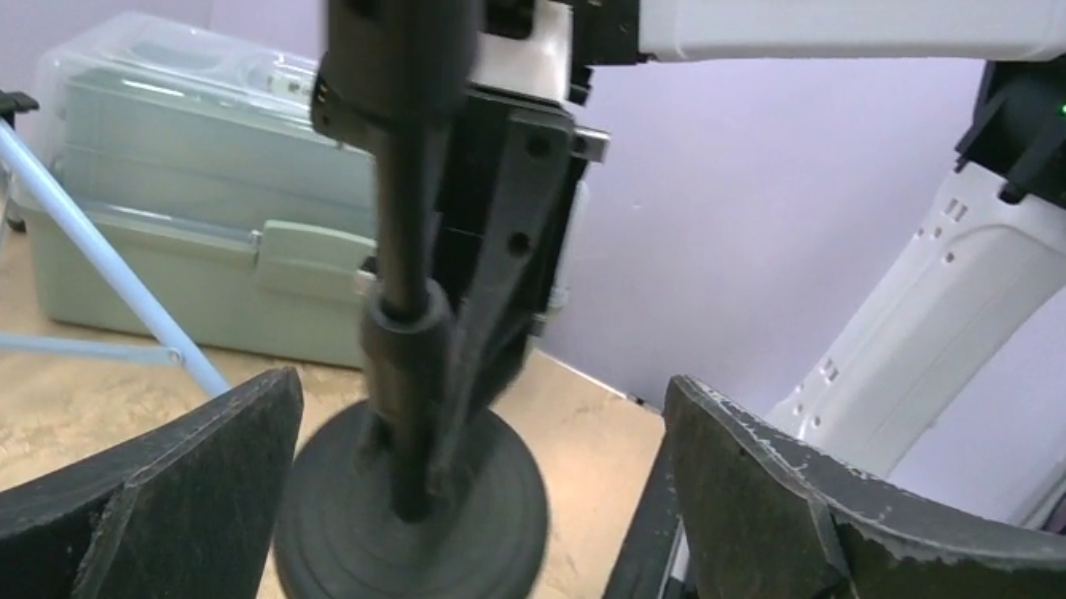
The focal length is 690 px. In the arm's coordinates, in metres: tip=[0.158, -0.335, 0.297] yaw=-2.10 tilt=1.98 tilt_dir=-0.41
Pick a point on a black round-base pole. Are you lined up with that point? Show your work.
Black round-base pole: at (395, 585)
Going straight down, the gripper lands: below the image
Offset right in the image ~ 0.000 m
Offset up in the image ~ 0.054 m
Image right, in the arm's axes = (cos(yaw), sin(yaw)) = (cos(-2.10), sin(-2.10)) = (-0.505, -0.863)
Image up, in the arm's axes = (-sin(yaw), cos(yaw)) = (0.863, -0.505)
Move = offset right * image right + offset up * image up = 0.000 * (-0.505, -0.863) + 0.054 * (0.863, -0.505) = (0.047, -0.027) m
New position = tip + move = (0.158, -0.335) + (0.047, -0.027) = (0.205, -0.362) m
Distance to move = sqrt(0.047**2 + (-0.027)**2) = 0.054 m
Lined up (within 0.02 m)? 0.054 >= 0.02, so no
